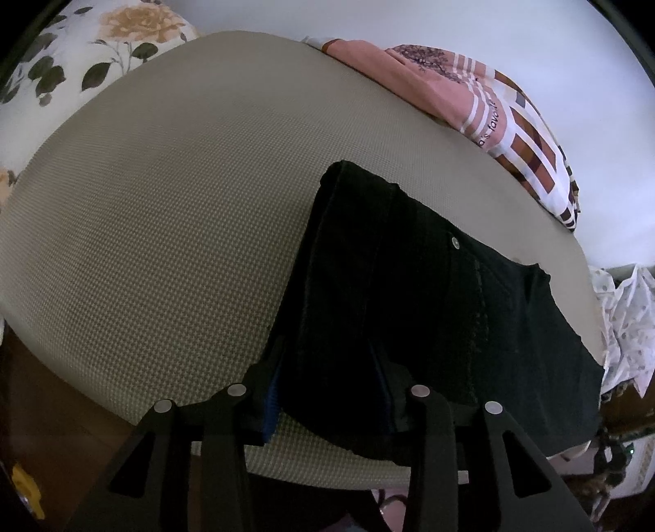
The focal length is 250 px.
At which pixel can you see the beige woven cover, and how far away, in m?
[164,225], 0.140 m

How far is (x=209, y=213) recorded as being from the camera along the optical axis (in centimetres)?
15.4

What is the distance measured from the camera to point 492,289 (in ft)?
0.607

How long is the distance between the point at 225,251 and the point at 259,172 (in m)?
0.073

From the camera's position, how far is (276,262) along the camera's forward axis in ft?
0.516

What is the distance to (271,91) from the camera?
23.0cm

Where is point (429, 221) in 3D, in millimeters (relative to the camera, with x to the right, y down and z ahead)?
(71, -38, 163)

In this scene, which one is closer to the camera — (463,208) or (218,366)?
(218,366)

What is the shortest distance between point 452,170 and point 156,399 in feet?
1.241

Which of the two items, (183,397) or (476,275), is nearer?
(183,397)

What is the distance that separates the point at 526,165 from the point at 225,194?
19.66 inches

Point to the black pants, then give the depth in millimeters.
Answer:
(409, 311), 138 millimeters

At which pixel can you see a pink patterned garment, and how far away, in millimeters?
(491, 111), 288 millimeters

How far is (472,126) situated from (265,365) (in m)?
0.441

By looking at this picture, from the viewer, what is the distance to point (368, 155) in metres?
0.231

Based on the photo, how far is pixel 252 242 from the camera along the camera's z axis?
0.157 m

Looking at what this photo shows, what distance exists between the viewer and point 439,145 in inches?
11.86

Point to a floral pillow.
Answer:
[82, 53]

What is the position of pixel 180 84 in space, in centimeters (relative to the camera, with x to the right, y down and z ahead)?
(-17.4, -22.7, 19.2)

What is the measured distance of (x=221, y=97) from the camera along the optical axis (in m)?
0.202

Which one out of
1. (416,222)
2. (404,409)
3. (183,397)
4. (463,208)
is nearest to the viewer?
(404,409)
